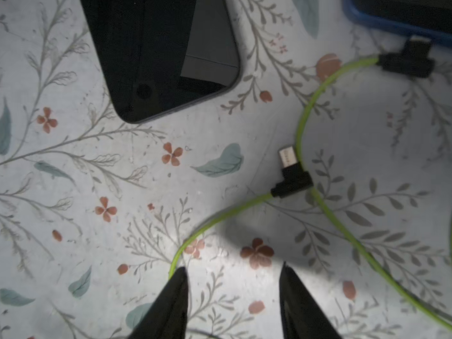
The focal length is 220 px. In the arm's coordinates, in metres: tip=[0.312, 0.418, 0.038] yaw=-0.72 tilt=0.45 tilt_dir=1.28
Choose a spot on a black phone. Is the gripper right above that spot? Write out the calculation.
Black phone: pixel (157, 16)
Spot straight below the gripper: (246, 256)
Offset right in the image ≈ -0.042 m
Offset up in the image ≈ 0.115 m
Image right, in the arm's axes = (cos(yaw), sin(yaw)) = (cos(-0.72), sin(-0.72)) = (0.752, -0.659)
Image up, in the arm's axes = (-sin(yaw), cos(yaw)) = (0.659, 0.752)
Move = offset right × image right + offset up × image up = -0.042 × (0.752, -0.659) + 0.115 × (0.659, 0.752) = (0.044, 0.114) m
New position = tip + move = (0.312, 0.418) + (0.044, 0.114) = (0.356, 0.532) m
Distance to move = √(0.044² + 0.114²) = 0.122 m
Lined up (within 0.02 m)? 0.122 ≥ 0.02, so no
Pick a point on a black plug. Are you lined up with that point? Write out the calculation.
Black plug: pixel (409, 62)
Spot straight below the gripper: (246, 256)
Offset right in the image ≈ 0.070 m
Offset up in the image ≈ 0.089 m
Image right, in the arm's axes = (cos(yaw), sin(yaw)) = (cos(-0.72), sin(-0.72)) = (0.752, -0.659)
Image up, in the arm's axes = (-sin(yaw), cos(yaw)) = (0.659, 0.752)
Move = offset right × image right + offset up × image up = 0.070 × (0.752, -0.659) + 0.089 × (0.659, 0.752) = (0.111, 0.021) m
New position = tip + move = (0.312, 0.418) + (0.111, 0.021) = (0.423, 0.439) m
Distance to move = √(0.111² + 0.021²) = 0.113 m
Lined up (within 0.02 m)? 0.113 ≥ 0.02, so no
